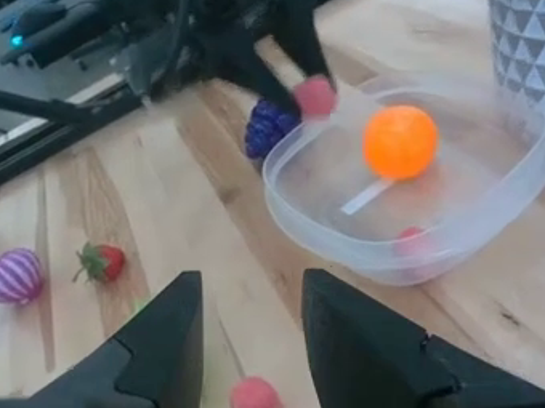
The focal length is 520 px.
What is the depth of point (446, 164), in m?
0.392
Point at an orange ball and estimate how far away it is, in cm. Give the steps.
Pixel: (399, 138)
Edges: (399, 106), (399, 180)
Apparent span = 180 - 106 = 74 px
Actual span ≈ 5.4 cm
Distance = focal length * actual span / apparent span = 520 * 5.4 / 74 = 37.9 cm
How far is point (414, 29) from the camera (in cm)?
56.5
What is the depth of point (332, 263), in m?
0.368
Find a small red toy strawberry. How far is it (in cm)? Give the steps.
Pixel: (100, 258)
Edges: (81, 261), (124, 266)
Apparent span = sqrt((124 - 81)^2 + (266 - 261)^2) = 43 px
Actual span ≈ 3.7 cm
Distance = focal length * actual span / apparent span = 520 * 3.7 / 43 = 44.7 cm
